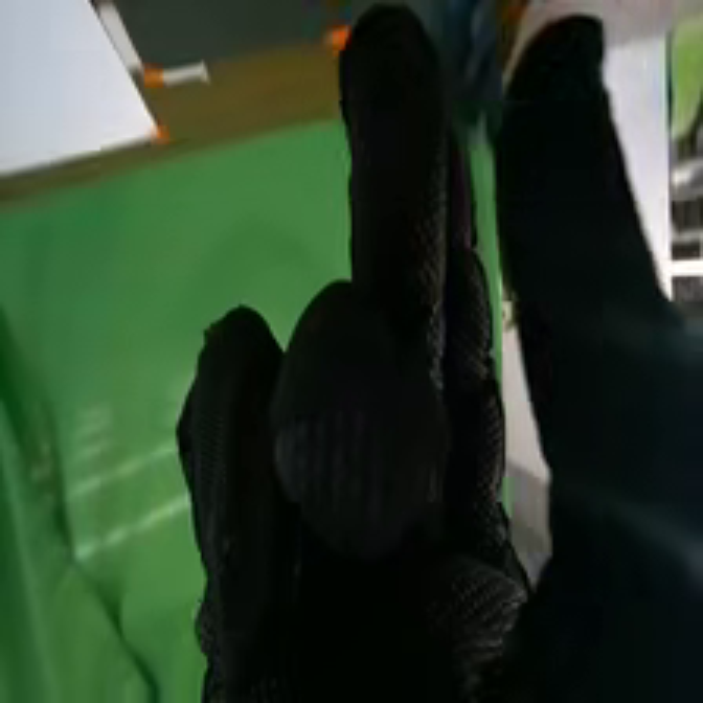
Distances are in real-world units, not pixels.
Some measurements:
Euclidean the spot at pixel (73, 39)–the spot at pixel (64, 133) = 0.083 metres.
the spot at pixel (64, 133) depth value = 0.216 metres.
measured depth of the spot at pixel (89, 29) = 0.153 metres.
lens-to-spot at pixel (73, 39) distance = 0.154 metres.
